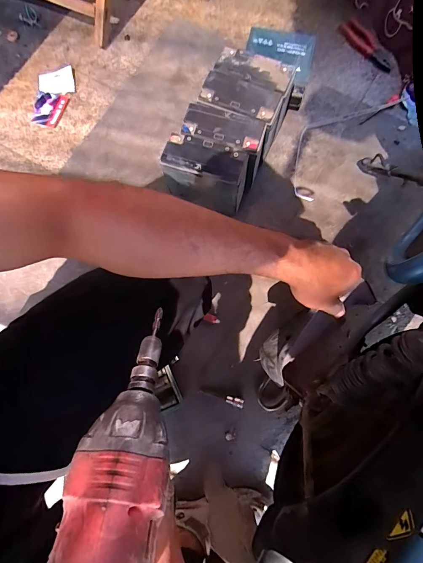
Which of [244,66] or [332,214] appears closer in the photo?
[244,66]

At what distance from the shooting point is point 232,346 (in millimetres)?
751

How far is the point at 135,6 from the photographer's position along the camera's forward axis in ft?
3.291

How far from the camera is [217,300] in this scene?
77.0cm

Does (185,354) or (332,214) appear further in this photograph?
(332,214)

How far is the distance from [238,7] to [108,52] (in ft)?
1.388

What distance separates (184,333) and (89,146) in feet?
2.075

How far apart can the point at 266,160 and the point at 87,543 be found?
847 mm

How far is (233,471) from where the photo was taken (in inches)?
27.13

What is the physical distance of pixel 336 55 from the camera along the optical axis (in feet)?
3.030

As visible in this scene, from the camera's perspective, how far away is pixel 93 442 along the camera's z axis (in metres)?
0.200

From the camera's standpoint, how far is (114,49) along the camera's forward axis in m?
0.943

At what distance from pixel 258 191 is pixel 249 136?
0.208m

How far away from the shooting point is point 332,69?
0.913m

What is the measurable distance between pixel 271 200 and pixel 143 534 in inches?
30.70

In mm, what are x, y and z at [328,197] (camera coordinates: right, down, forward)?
(299, -214, 819)

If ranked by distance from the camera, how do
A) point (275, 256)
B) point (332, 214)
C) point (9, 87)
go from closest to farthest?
point (275, 256) < point (332, 214) < point (9, 87)

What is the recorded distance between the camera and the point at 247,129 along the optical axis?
0.679m

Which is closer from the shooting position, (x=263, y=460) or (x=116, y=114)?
(x=263, y=460)

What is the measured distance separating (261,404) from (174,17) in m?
1.138

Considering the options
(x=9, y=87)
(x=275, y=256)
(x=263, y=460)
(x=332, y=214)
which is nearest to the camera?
(x=275, y=256)

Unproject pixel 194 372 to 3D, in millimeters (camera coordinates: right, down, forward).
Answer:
(-40, 207, 733)

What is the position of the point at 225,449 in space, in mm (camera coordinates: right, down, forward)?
(30, 367, 702)
